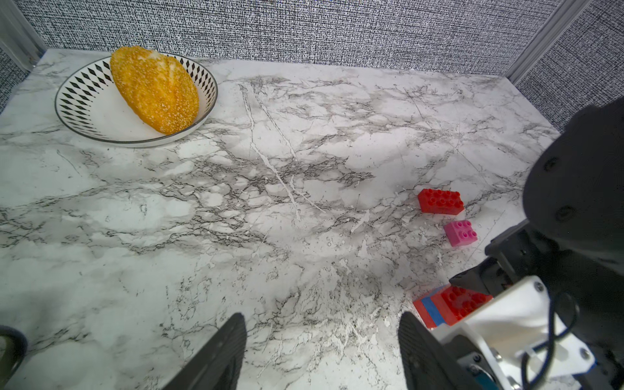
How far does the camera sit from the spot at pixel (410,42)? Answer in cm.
54
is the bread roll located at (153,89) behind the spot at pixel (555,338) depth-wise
yes
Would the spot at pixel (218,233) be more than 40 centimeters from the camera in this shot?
no
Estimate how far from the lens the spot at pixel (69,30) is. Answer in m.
0.40
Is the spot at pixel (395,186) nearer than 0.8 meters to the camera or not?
yes
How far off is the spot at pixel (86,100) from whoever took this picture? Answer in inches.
13
